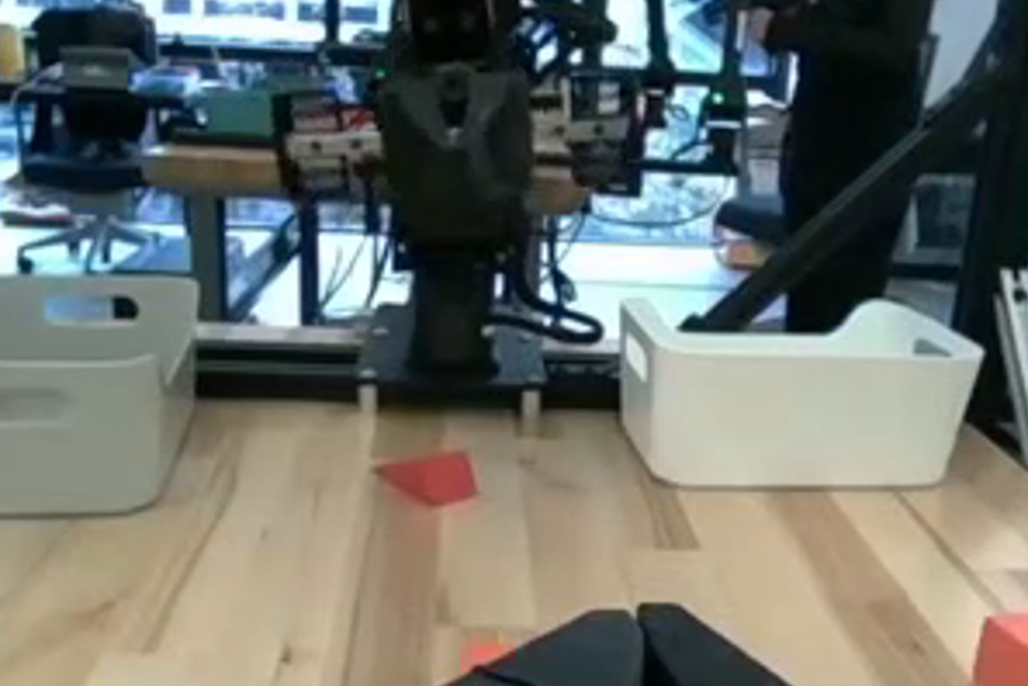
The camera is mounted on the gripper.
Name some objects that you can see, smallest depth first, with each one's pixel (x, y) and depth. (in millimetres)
- red triangular block: [437, 479], 636 mm
- white plastic bin: [880, 400], 640 mm
- black office chair: [81, 147], 3612 mm

